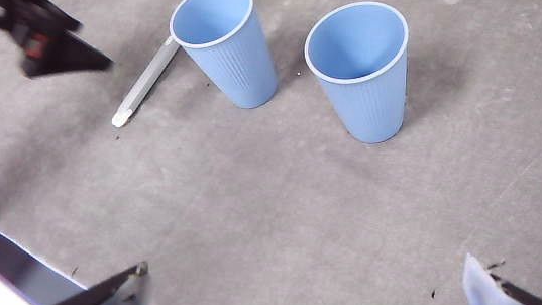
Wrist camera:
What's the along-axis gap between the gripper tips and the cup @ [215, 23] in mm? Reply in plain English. The fingertips would come level with the cup @ [215, 23] after a forward move of 370 millimeters.
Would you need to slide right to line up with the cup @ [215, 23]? no
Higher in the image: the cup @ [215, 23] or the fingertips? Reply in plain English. In the image, the cup @ [215, 23] appears higher than the fingertips.
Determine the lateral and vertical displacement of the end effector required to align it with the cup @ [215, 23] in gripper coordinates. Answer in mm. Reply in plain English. The sideways and vertical offset from the gripper's axis to the cup @ [215, 23] is 97 millimeters to the left and 61 millimeters up.
